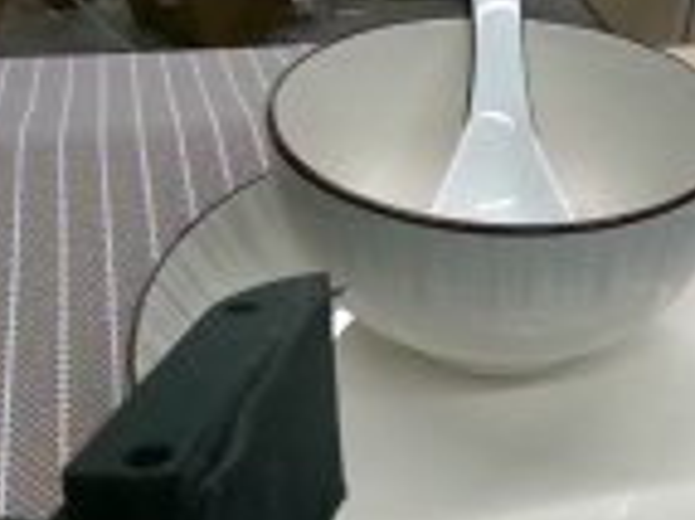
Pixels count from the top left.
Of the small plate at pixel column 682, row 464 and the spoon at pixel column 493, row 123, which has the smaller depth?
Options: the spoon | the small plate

the small plate

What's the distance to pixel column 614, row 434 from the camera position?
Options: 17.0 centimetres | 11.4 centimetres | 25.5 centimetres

25.5 centimetres

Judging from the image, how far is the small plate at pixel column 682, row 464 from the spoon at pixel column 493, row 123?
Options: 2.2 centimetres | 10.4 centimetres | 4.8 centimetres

10.4 centimetres

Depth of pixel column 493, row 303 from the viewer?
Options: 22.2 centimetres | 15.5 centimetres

22.2 centimetres

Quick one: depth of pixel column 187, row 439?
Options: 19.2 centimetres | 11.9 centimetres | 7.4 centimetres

7.4 centimetres

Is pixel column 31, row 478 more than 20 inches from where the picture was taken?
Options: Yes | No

No

